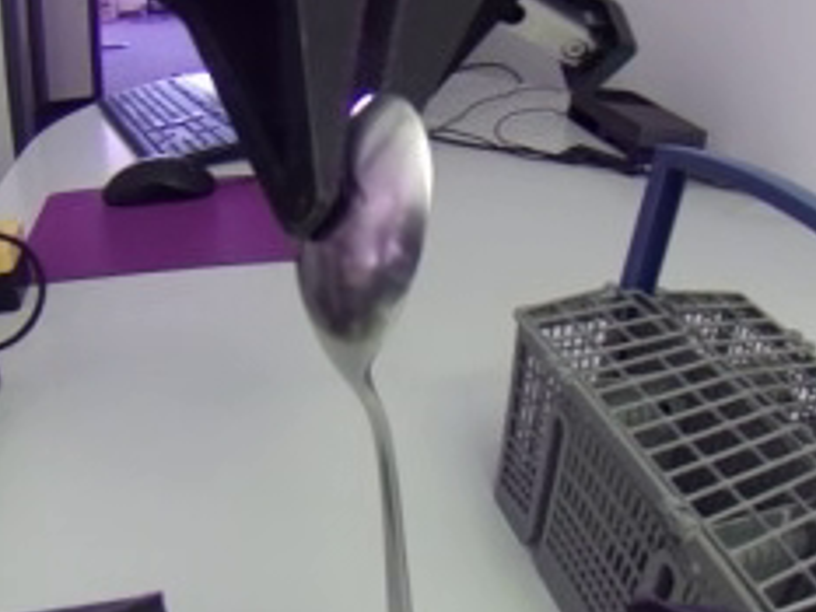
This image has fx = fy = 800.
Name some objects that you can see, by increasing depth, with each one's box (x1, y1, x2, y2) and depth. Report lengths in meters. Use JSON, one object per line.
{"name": "purple mouse pad", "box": [28, 178, 294, 283], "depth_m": 0.738}
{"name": "black computer mouse", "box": [102, 157, 217, 206], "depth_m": 0.797}
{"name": "black keyboard", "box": [102, 73, 238, 161], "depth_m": 1.060}

